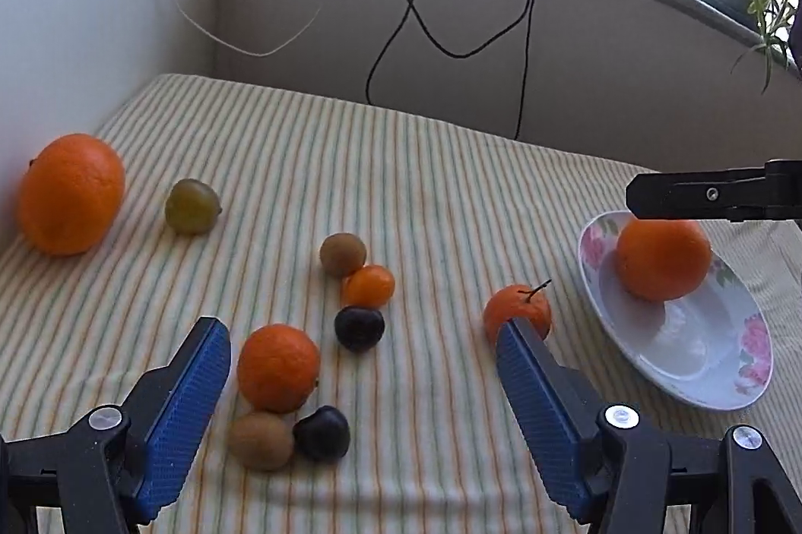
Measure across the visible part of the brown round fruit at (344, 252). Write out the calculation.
Physical size: about 2.6 cm
Endpoints: (321, 264), (364, 243)
Size in the image = sqrt((364 - 321)^2 + (264 - 243)^2) = 48 px
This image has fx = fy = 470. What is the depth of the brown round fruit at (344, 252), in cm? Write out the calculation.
Distance from the camera = focal length * physical size / size in the image = 470 * 2.6 / 48 = 25.5 cm
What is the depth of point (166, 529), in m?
0.138
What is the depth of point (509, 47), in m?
0.552
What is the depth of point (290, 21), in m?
0.542
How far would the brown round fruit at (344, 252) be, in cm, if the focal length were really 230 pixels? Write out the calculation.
Distance from the camera = focal length * physical size / size in the image = 230 * 2.6 / 48 = 12.5 cm
